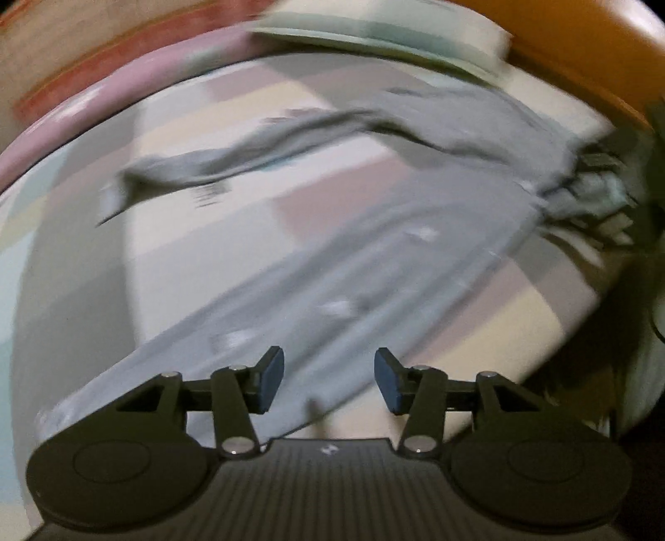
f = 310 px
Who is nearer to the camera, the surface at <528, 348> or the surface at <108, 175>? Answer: surface at <528, 348>
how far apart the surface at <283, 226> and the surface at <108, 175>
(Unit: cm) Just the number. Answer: 38.1
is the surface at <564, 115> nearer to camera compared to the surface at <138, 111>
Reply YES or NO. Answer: YES
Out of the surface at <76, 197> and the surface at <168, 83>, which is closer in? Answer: surface at <76, 197>
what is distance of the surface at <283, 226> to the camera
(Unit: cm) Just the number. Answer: 30.4
